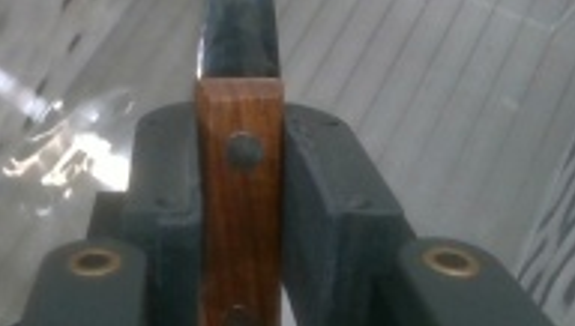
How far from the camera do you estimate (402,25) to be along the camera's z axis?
0.760 ft

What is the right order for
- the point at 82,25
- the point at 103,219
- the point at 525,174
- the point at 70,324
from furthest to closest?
the point at 525,174
the point at 82,25
the point at 103,219
the point at 70,324

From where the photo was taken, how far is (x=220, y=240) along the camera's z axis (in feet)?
0.286

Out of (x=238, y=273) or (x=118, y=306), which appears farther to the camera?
(x=238, y=273)

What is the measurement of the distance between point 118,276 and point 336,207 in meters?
0.024

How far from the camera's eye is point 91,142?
7.99 inches

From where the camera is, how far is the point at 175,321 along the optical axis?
0.071 metres

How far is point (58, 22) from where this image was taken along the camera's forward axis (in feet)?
0.603

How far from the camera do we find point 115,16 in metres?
0.215

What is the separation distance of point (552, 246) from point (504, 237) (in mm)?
20

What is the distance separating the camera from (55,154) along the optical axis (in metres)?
0.200

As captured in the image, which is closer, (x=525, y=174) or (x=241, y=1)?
(x=241, y=1)

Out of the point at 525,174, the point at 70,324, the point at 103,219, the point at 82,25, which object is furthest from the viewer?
the point at 525,174

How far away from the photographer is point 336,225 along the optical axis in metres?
0.072

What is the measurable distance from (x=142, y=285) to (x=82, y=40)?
156mm

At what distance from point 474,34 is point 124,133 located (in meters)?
0.124

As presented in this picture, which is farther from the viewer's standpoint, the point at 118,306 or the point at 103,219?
the point at 103,219

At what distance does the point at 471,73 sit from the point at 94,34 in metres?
0.127

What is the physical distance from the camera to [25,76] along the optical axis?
18.1cm

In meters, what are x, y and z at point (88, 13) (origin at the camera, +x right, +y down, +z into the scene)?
(-0.063, -0.047, 0.197)

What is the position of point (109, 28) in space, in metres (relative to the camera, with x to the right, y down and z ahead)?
(-0.061, -0.046, 0.214)

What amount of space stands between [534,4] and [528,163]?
60mm

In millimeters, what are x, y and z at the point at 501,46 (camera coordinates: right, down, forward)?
(71, -40, 233)
